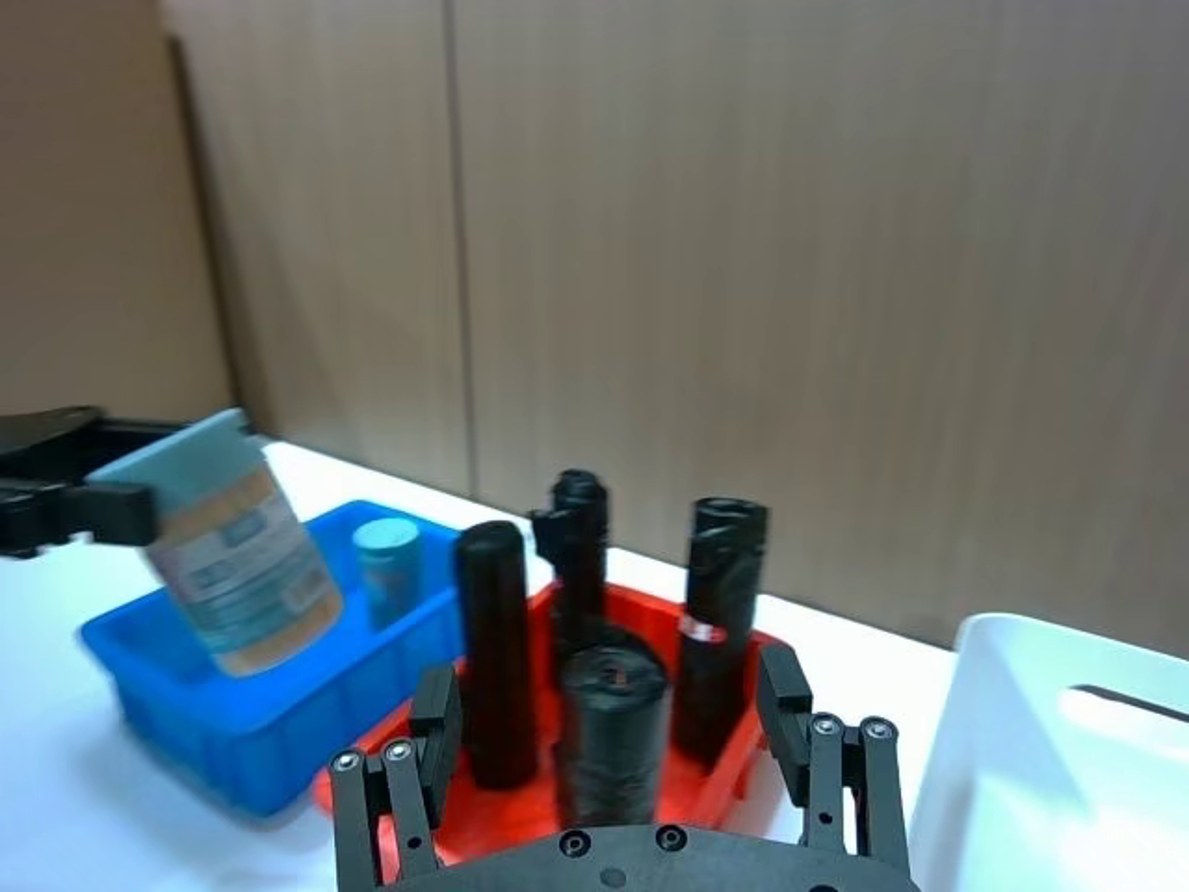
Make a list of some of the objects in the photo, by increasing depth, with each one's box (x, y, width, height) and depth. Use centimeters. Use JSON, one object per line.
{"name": "black cylinder", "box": [555, 630, 114, 197], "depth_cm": 27.9}
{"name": "blue plastic basket", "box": [80, 502, 383, 316], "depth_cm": 39.3}
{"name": "black cylinder", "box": [453, 520, 84, 270], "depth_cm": 41.1}
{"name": "red plastic basket", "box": [314, 585, 459, 296], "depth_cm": 41.6}
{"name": "black cylinder", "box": [673, 498, 94, 268], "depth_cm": 41.7}
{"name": "white plastic bin", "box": [910, 615, 279, 277], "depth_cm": 42.3}
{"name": "black cylinder", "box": [529, 468, 80, 214], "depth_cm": 46.7}
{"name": "small blue bottle", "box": [353, 518, 69, 112], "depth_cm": 54.4}

